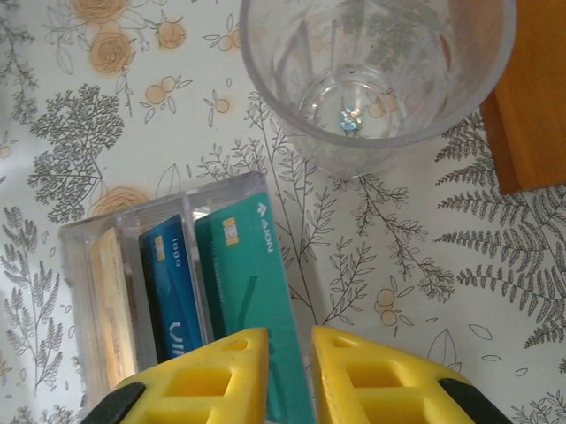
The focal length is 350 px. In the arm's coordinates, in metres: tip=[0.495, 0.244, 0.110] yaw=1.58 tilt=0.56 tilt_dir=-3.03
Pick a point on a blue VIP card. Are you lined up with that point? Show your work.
Blue VIP card: at (162, 245)
Going straight down, the gripper lands at: (294, 320)
Gap right in the picture ≈ -0.058 m
Gap up in the picture ≈ 0.029 m
Picture right, in the arm's axes = (cos(yaw), sin(yaw)) = (cos(1.58), sin(1.58)) = (-0.009, 1.000)
Picture up, in the arm's axes = (-sin(yaw), cos(yaw)) = (-1.000, -0.009)
Move = gap right × picture right + gap up × picture up = -0.058 × (-0.009, 1.000) + 0.029 × (-1.000, -0.009) = (-0.028, -0.058) m
Goal = tip + move = (0.495, 0.244) + (-0.028, -0.058) = (0.467, 0.186) m
Length of the move = √((-0.028)² + (-0.058)²) = 0.064 m
Lined up (within 0.02 m)? 0.064 ≥ 0.02, so no
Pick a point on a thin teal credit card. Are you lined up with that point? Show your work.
Thin teal credit card: at (248, 296)
Going straight down, the gripper lands at: (294, 320)
Gap right in the picture ≈ -0.017 m
Gap up in the picture ≈ 0.007 m
Picture right, in the arm's axes = (cos(yaw), sin(yaw)) = (cos(1.58), sin(1.58)) = (-0.009, 1.000)
Picture up, in the arm's axes = (-sin(yaw), cos(yaw)) = (-1.000, -0.009)
Move = gap right × picture right + gap up × picture up = -0.017 × (-0.009, 1.000) + 0.007 × (-1.000, -0.009) = (-0.007, -0.017) m
Goal = tip + move = (0.495, 0.244) + (-0.007, -0.017) = (0.488, 0.227) m
Length of the move = √((-0.007)² + (-0.017)²) = 0.018 m
Lined up (within 0.02 m)? 0.018 < 0.02, so yes
